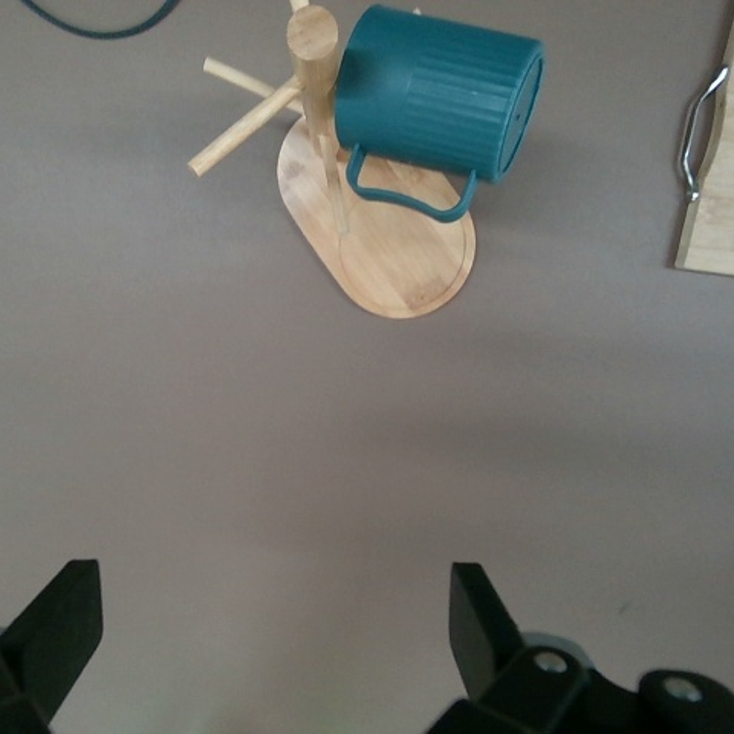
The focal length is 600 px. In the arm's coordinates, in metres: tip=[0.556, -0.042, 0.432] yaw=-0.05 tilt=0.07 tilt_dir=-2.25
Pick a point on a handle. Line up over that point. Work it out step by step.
Handle: at (354, 167)
Going straight down, the gripper lands at: (319, 373)
Offset right in the image ≈ 0.029 m
Offset up in the image ≈ 0.156 m
Image right, in the arm's axes = (cos(yaw), sin(yaw)) = (cos(-0.05), sin(-0.05)) = (0.999, -0.050)
Image up, in the arm's axes = (-sin(yaw), cos(yaw)) = (0.050, 0.999)
Move = offset right × image right + offset up × image up = 0.029 × (0.999, -0.050) + 0.156 × (0.050, 0.999) = (0.037, 0.154) m
Target = tip + move = (0.556, -0.042) + (0.037, 0.154) = (0.593, 0.112) m
Length of the move = √(0.037² + 0.154²) = 0.158 m
Lined up before the move (within 0.02 m)? 0.158 ≥ 0.02, so no
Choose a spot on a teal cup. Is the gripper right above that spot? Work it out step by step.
Teal cup: at (435, 92)
Going straight down, the gripper lands at: (319, 373)
Offset right in the image ≈ 0.070 m
Offset up in the image ≈ 0.185 m
Image right, in the arm's axes = (cos(yaw), sin(yaw)) = (cos(-0.05), sin(-0.05)) = (0.999, -0.050)
Image up, in the arm's axes = (-sin(yaw), cos(yaw)) = (0.050, 0.999)
Move = offset right × image right + offset up × image up = 0.070 × (0.999, -0.050) + 0.185 × (0.050, 0.999) = (0.079, 0.181) m
Target = tip + move = (0.556, -0.042) + (0.079, 0.181) = (0.635, 0.139) m
Length of the move = √(0.079² + 0.181²) = 0.197 m
Lined up (within 0.02 m)? 0.197 ≥ 0.02, so no
